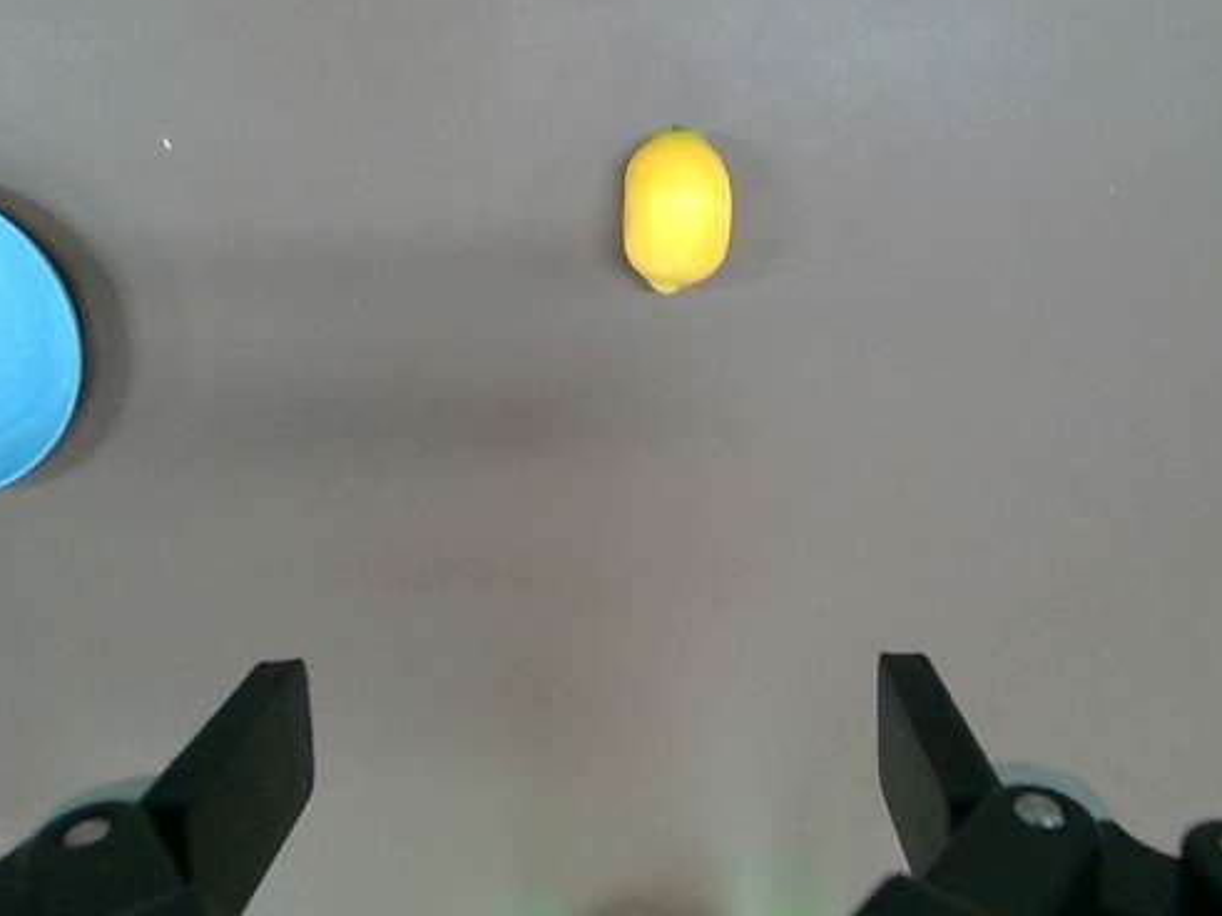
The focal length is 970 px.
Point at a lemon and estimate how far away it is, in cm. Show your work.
Location: (678, 180)
Edge pixels: (676, 128), (676, 289)
Size in pixels = 289 − 128 = 161 px
Physical size ≈ 8.8 cm
Depth = focal length × physical size ÷ size in pixels = 970 × 8.8 ÷ 161 = 53.0 cm
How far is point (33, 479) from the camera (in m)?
0.62
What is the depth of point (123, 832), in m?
0.10
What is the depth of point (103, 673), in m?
0.65
